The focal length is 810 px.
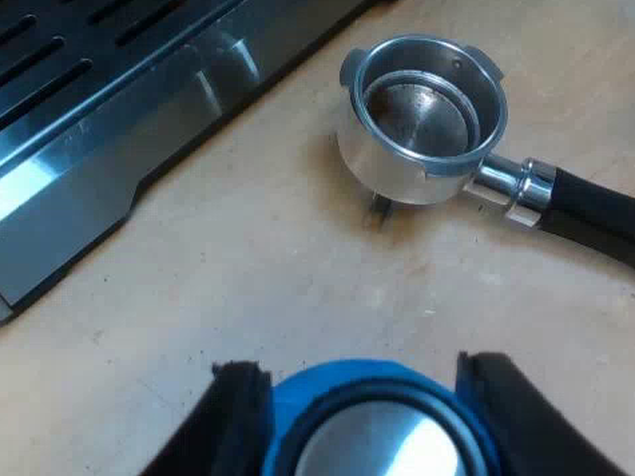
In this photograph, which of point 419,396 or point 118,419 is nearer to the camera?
point 419,396

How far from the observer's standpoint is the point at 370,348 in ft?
1.03

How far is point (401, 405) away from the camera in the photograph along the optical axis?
86mm

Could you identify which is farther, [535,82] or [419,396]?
[535,82]

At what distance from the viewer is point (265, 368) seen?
1.010 ft

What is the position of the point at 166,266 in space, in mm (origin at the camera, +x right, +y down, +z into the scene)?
(-61, 12, 327)

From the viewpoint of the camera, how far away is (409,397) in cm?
8.6

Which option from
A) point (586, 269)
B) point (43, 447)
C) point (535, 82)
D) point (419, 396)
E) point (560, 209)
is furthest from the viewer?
point (535, 82)

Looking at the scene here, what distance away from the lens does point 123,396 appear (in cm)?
30.0

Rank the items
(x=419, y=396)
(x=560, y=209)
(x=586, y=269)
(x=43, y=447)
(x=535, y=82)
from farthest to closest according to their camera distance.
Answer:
1. (x=535, y=82)
2. (x=586, y=269)
3. (x=560, y=209)
4. (x=43, y=447)
5. (x=419, y=396)

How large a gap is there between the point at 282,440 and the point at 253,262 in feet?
0.80

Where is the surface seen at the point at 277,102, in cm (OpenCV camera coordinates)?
(-1.8, -6.2, 37.2)

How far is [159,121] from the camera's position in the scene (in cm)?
30.9

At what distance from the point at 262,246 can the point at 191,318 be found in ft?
0.14

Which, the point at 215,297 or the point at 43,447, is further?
the point at 215,297

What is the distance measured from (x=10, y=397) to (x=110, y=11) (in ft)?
0.49

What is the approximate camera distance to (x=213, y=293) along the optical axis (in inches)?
12.68

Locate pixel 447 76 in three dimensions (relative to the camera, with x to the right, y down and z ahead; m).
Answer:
(0.051, -0.063, 0.317)

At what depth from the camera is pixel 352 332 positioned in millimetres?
317

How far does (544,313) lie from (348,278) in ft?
0.27

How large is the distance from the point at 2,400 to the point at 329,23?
0.20m

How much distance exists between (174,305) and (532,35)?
0.732ft

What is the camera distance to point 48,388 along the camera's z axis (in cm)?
30.0
